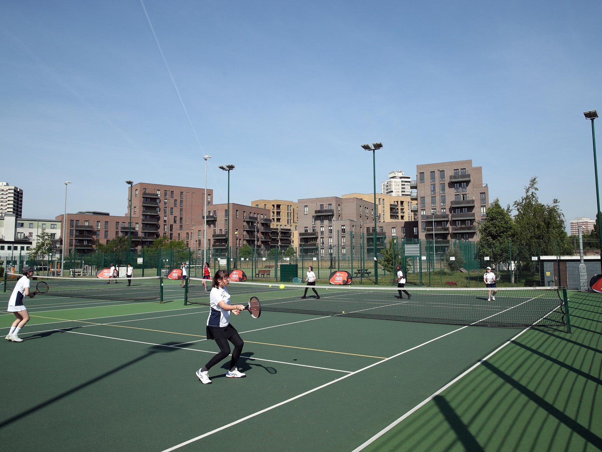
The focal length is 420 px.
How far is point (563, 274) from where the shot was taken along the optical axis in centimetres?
2595

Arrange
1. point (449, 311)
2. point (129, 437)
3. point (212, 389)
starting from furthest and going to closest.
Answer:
point (449, 311)
point (212, 389)
point (129, 437)

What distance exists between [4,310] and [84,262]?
130 ft

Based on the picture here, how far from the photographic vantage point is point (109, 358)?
8791 millimetres

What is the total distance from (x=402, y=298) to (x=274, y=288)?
10.3 metres

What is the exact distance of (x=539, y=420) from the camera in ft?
17.8

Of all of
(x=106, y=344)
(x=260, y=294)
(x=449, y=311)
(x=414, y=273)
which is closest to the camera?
(x=106, y=344)

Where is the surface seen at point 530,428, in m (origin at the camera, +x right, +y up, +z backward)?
(2.83, -2.49, -5.19)

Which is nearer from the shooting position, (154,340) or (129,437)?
(129,437)

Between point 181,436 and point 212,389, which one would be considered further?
point 212,389

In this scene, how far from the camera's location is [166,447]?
4726 mm

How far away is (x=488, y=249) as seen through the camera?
33.7m

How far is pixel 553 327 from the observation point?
12389 mm

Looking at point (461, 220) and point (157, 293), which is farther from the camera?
point (461, 220)

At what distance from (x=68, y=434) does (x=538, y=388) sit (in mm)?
6782

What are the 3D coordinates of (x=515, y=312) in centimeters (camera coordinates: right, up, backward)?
(844, -342, -1658)

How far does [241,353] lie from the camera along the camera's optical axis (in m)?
9.26

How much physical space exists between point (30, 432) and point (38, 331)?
8.28 meters

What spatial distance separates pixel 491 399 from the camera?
620 centimetres

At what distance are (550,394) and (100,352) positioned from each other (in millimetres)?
8751

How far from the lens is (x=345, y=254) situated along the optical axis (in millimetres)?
39550

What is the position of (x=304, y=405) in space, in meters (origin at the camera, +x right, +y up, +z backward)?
(0.05, -2.56, -6.04)

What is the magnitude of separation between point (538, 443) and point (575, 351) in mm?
5663
